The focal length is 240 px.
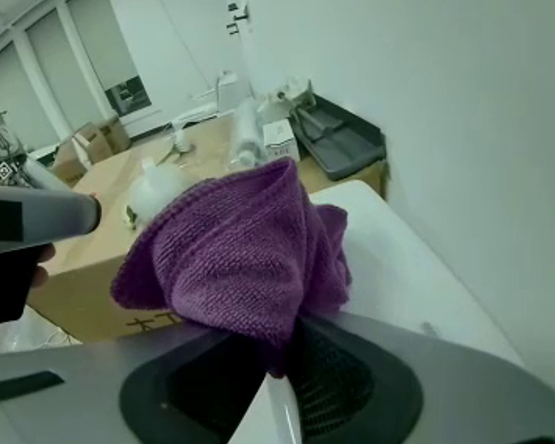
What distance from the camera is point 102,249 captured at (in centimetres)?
38.1

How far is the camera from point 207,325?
86mm

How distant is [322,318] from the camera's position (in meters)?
0.095

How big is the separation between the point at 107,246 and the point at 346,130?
499mm

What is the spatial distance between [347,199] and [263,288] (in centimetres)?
14.2

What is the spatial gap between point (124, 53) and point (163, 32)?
2.149 feet

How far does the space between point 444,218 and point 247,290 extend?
10.77 inches

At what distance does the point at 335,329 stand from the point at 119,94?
158.63 inches

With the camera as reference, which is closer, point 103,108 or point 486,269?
point 486,269

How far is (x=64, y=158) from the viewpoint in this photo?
2013 millimetres

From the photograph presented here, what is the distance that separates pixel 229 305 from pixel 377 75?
0.334 meters

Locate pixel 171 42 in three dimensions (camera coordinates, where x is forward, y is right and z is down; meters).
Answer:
(2.477, -1.470, -2.366)

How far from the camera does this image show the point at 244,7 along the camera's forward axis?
0.971 meters

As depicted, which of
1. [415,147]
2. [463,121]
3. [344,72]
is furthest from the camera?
[344,72]

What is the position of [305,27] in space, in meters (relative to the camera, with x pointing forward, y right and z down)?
(0.420, 0.063, -0.434)

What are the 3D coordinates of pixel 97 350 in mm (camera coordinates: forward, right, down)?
(58, -53, 40)

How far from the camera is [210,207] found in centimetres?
9.8

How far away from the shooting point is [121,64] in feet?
8.287

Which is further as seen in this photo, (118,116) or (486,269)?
(118,116)

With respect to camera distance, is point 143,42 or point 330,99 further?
point 143,42

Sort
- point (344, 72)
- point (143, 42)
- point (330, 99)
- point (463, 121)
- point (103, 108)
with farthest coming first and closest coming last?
1. point (103, 108)
2. point (143, 42)
3. point (330, 99)
4. point (344, 72)
5. point (463, 121)

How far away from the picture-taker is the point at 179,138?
0.620 meters

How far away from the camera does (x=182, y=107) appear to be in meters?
3.049
